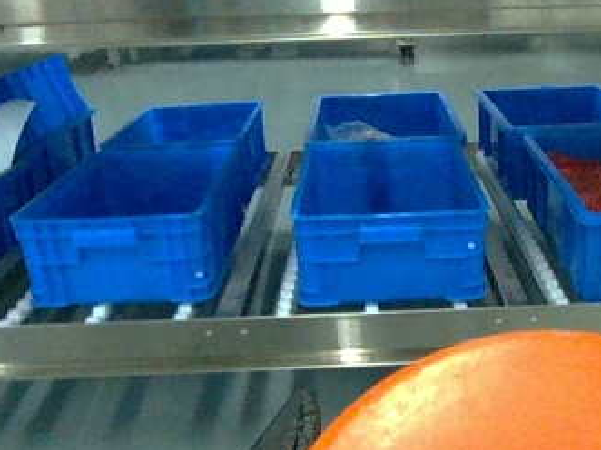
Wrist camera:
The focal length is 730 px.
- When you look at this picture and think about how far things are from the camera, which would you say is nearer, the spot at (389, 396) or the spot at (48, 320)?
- the spot at (389, 396)
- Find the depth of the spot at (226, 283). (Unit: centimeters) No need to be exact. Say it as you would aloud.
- one hundred thirty-three centimetres
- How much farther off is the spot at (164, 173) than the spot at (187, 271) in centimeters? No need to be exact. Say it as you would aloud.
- thirty-seven centimetres
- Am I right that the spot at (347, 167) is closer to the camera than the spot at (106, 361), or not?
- no
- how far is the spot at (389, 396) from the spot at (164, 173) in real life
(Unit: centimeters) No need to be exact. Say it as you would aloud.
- one hundred fifty-eight centimetres
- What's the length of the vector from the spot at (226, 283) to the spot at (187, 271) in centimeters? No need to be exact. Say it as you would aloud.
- nine centimetres
